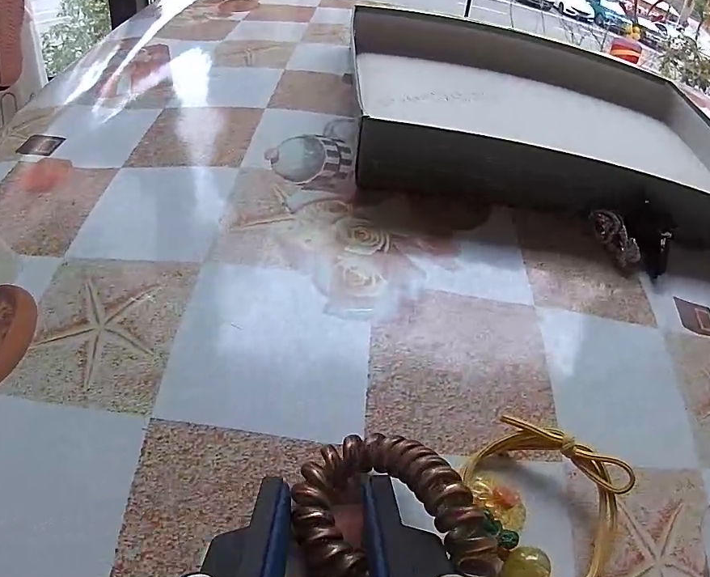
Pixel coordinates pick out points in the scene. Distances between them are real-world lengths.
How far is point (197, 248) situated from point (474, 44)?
291 millimetres

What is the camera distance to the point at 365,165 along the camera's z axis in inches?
8.49

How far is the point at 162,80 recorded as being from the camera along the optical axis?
298 mm

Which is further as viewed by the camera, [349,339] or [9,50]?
[9,50]

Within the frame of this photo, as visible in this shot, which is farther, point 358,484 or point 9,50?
point 9,50

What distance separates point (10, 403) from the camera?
13.1 cm

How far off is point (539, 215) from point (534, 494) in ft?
0.465

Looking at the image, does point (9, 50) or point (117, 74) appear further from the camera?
point (9, 50)

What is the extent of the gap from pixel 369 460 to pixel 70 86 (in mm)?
322

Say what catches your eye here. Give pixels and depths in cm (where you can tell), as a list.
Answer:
- table (258, 328): 16.3 cm
- dark clip (657, 244): 21.1 cm
- yellow cord band (561, 506)
- brown spiral hair tie (403, 470)

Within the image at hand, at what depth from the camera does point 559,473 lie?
137mm

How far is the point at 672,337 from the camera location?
18.6 cm

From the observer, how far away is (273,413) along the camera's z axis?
141mm

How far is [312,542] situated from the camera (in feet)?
0.358

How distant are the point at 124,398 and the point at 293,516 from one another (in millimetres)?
65

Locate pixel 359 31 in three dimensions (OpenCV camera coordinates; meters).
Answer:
(0.006, -0.198, 0.348)

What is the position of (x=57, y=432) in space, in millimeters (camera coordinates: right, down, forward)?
(-90, 41, 127)

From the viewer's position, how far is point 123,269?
176 millimetres
